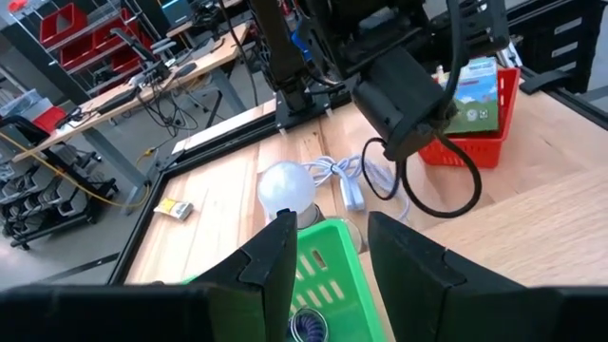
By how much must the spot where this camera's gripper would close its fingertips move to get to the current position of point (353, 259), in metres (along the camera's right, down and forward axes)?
(0.012, 0.021, 0.033)

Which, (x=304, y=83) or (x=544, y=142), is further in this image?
(x=304, y=83)

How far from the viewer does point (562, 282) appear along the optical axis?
141 mm

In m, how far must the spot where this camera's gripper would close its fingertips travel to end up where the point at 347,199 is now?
0.324

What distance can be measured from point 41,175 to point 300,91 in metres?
2.707

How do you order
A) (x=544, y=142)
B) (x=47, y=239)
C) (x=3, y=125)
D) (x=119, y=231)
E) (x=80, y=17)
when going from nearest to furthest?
(x=544, y=142), (x=3, y=125), (x=119, y=231), (x=47, y=239), (x=80, y=17)

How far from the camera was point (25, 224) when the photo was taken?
2.638 m

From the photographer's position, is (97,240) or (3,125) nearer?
(3,125)

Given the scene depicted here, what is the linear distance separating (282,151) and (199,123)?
2.906m

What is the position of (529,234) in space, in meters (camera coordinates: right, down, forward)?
(0.119, 0.032, 0.163)

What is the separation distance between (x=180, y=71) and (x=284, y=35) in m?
1.579

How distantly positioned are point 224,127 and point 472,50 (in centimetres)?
64.3

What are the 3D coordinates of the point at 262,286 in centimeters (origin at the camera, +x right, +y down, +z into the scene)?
(-0.9, 2.2, 6.0)

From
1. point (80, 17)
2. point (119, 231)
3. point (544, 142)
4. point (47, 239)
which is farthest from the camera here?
point (80, 17)

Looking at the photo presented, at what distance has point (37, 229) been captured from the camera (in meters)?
2.677

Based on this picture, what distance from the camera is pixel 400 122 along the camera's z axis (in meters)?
0.220

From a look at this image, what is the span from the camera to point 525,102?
438 mm

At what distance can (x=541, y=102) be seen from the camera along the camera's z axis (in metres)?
0.425

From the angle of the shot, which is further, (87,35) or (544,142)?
(87,35)

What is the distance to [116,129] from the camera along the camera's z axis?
438.7cm

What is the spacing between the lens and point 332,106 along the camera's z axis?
25.56 inches

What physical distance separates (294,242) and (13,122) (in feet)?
8.990

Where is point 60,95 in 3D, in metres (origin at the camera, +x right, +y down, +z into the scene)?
(-3.615, -1.149, 4.466)

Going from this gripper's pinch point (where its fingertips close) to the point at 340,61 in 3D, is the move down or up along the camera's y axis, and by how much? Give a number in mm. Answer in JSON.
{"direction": "up", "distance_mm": 100}

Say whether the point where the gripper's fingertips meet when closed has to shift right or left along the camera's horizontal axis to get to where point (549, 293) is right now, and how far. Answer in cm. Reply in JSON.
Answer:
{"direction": "right", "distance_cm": 1.9}

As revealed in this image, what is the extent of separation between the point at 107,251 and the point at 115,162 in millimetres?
785

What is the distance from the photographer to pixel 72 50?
416.8cm
